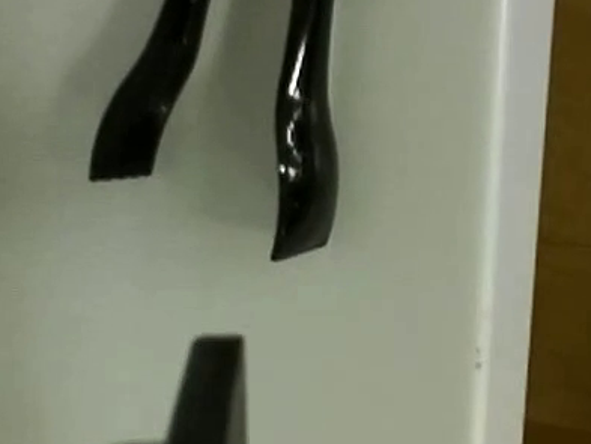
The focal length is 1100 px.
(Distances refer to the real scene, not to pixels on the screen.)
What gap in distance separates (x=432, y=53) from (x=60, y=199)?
151 millimetres

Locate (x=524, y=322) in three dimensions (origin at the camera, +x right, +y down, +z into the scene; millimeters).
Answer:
(70, 31, 336)

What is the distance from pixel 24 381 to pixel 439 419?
171mm

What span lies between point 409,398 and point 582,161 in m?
0.164

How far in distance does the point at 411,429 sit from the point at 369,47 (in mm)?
114

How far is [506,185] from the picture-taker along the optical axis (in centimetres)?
30.6

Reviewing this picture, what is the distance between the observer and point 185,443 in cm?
12.7

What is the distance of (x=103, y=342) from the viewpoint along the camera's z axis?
39.2 centimetres

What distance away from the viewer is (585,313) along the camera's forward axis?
460 mm

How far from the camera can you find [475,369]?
12.41 inches

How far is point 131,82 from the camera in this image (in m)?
0.336

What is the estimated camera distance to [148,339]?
1.249ft

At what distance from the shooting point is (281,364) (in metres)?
0.352

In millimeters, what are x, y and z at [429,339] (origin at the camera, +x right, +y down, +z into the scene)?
(39, 34, 321)

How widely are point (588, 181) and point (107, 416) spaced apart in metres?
0.212

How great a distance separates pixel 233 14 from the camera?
1.094ft

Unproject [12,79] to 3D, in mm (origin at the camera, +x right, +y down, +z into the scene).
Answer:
(-97, -49, 384)
